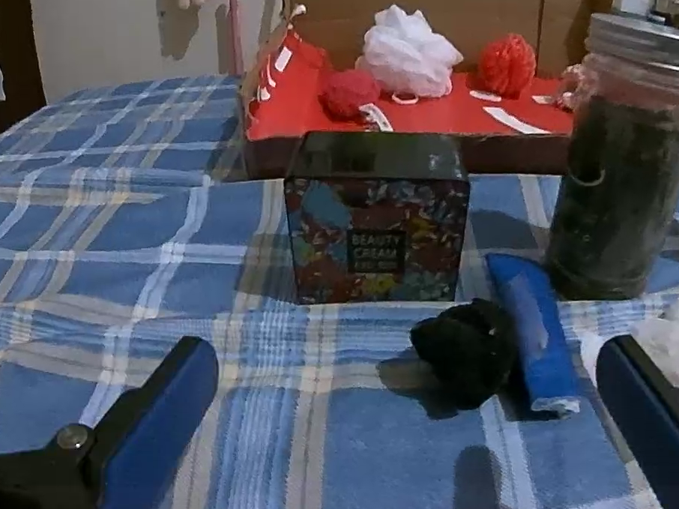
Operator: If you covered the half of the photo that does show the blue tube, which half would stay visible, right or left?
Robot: left
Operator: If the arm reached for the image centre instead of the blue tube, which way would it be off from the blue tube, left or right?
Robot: left
